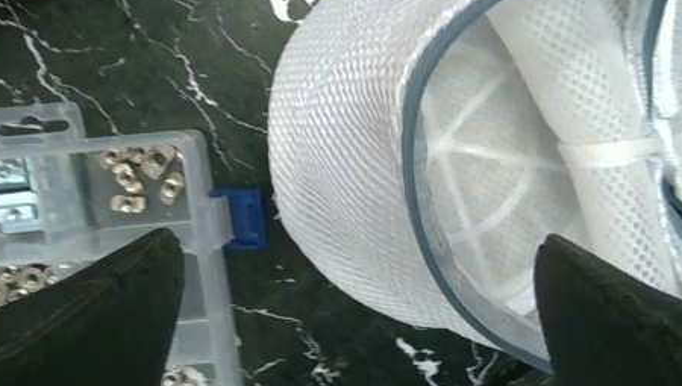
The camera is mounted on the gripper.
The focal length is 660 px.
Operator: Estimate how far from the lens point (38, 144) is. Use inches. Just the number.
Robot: 10.7
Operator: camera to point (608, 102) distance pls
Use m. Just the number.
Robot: 0.238
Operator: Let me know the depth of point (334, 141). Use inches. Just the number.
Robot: 7.9
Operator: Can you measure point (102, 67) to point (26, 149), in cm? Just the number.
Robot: 5.4
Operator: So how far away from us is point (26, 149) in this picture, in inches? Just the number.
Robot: 10.7
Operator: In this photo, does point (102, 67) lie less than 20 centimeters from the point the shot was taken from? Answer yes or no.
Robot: No
